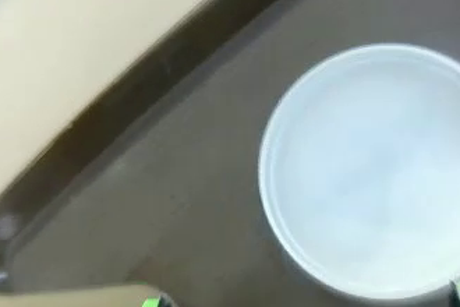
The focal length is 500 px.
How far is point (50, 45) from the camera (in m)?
0.326
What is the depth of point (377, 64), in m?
0.239
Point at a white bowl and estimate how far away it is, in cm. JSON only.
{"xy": [391, 170], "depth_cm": 25.8}
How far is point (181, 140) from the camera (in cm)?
29.3
